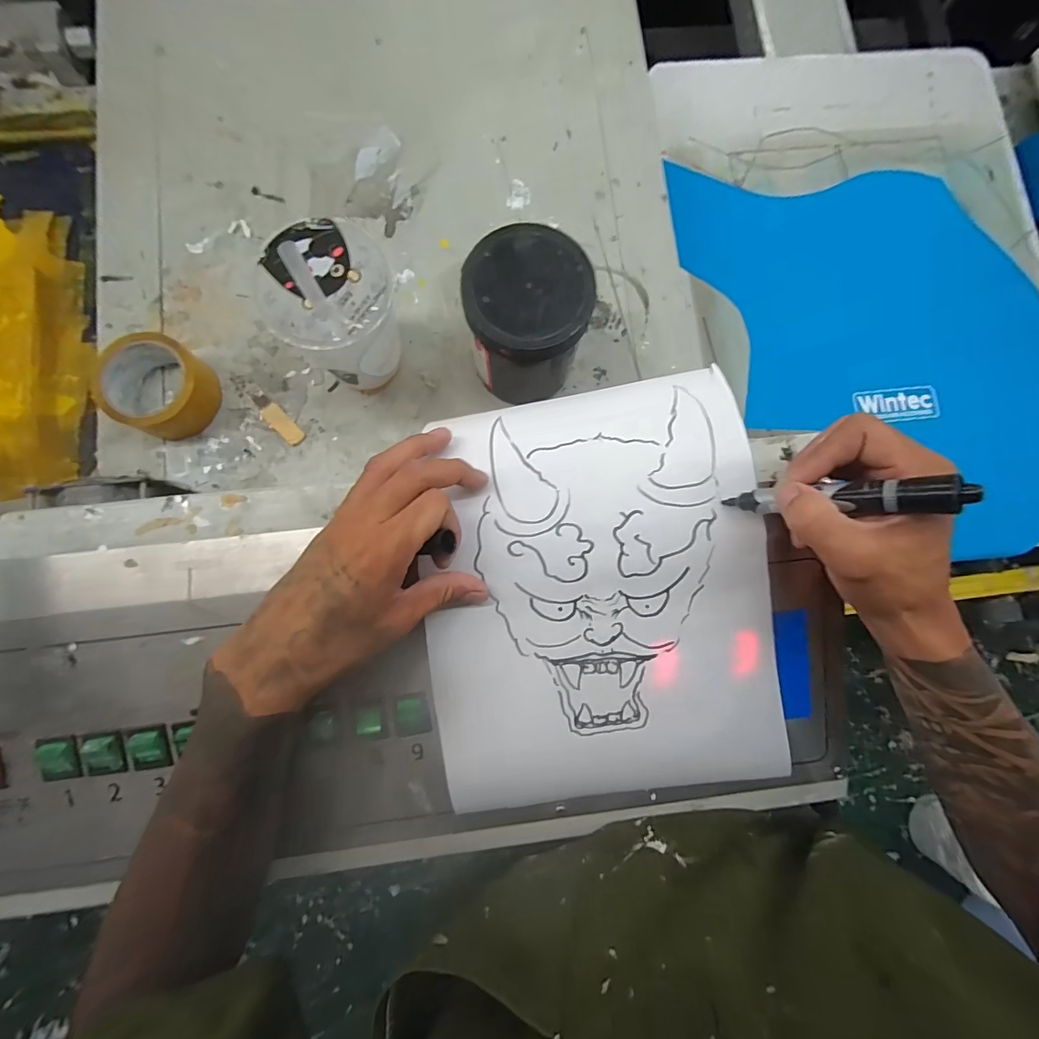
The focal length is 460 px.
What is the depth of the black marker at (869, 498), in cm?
27.8
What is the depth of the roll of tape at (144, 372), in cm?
49.2
